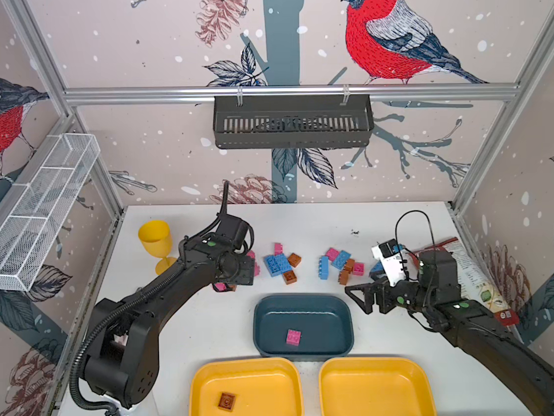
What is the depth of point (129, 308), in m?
0.496
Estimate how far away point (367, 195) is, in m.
1.283
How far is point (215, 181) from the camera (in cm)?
122.7
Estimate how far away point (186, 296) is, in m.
0.596
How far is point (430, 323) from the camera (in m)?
0.631
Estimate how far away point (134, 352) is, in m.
0.471
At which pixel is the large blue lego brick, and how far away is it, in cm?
(277, 264), 107.2 cm
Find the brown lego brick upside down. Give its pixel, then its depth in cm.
(226, 401), 81.2 cm
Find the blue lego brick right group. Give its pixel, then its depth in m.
(342, 256), 1.106 m
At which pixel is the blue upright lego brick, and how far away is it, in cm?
(324, 266), 106.2 cm
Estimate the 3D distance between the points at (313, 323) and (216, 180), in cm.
58.5
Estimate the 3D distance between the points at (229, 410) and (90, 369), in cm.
41.1
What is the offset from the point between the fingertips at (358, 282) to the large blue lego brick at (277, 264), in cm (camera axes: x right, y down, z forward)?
-18.7, -2.6, 22.8
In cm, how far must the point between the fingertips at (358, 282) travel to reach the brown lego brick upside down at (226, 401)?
40.8
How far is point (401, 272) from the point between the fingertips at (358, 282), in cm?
12.0
